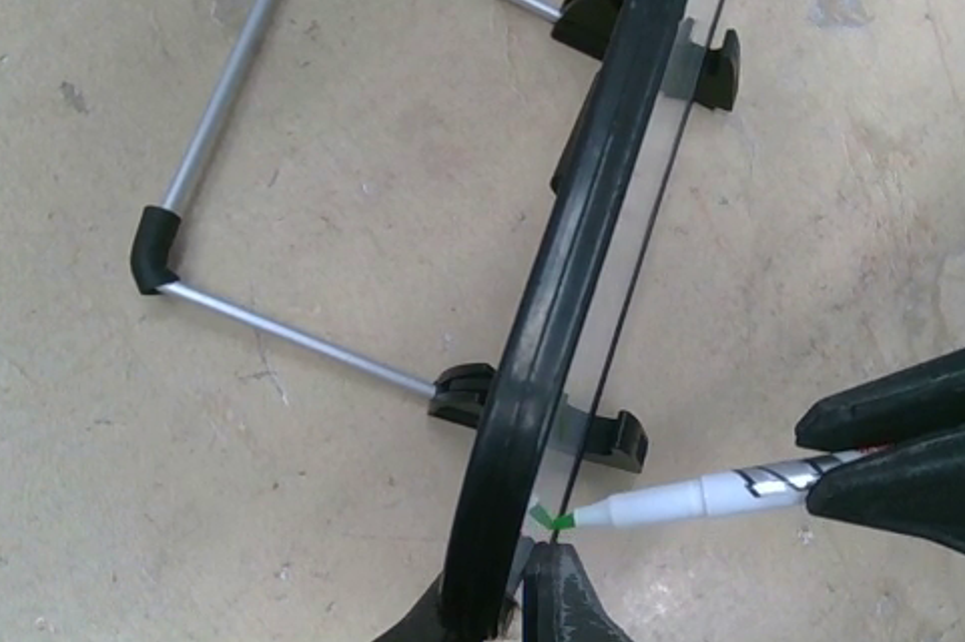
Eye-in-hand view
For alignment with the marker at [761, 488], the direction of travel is right.
